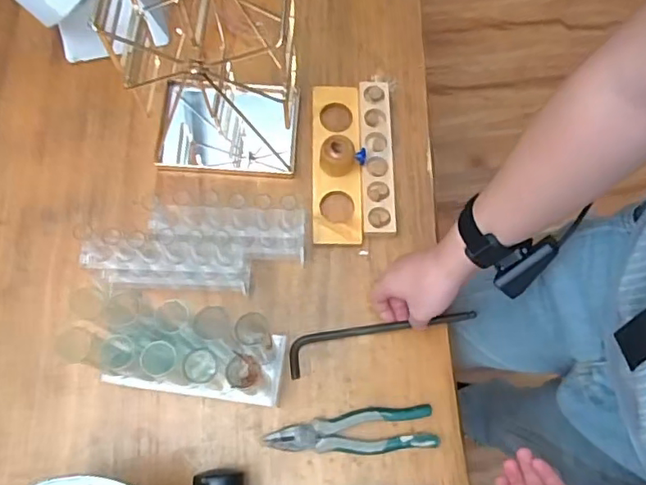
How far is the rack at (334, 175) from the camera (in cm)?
76.3
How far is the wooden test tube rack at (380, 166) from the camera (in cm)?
76.7
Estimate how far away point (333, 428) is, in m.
0.645
